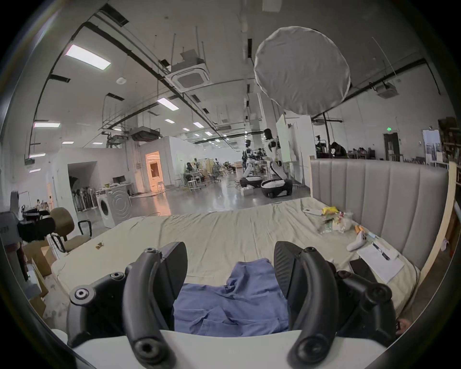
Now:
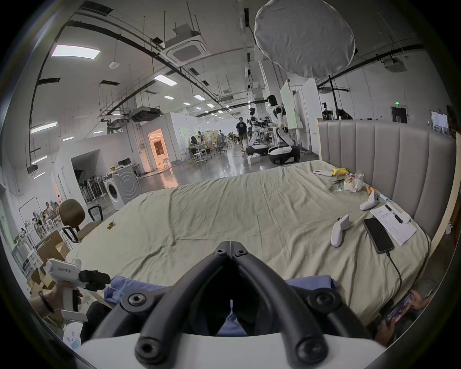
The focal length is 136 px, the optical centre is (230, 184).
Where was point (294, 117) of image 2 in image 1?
[288, 150]
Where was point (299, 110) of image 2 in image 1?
[293, 143]
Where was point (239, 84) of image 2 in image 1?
[237, 114]
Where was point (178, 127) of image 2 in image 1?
[176, 152]
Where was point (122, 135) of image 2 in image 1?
[120, 151]
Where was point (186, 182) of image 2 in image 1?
[179, 210]
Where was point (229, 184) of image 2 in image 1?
[220, 220]
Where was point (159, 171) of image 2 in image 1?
[152, 194]
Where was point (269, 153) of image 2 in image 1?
[262, 186]
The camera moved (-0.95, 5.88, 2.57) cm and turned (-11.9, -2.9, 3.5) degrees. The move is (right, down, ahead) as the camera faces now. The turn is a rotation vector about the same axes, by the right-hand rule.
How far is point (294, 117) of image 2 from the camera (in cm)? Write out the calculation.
Same point in image 1: (288, 150)
Lens distortion: too large to triangulate
Estimated depth ≈ 319.0 cm
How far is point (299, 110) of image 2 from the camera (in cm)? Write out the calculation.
Same point in image 1: (293, 143)
Lens distortion: too large to triangulate
Estimated depth ≈ 322.3 cm
